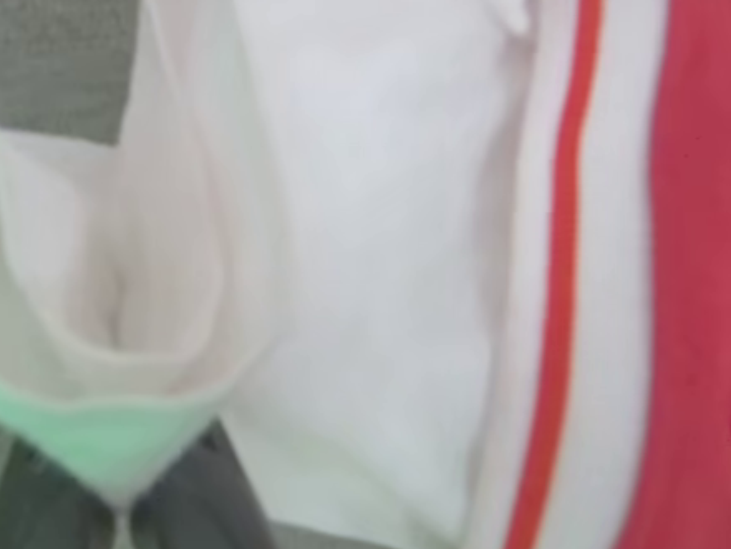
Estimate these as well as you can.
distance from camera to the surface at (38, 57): 119 mm
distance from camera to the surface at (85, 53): 122 mm
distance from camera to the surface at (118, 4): 123 mm
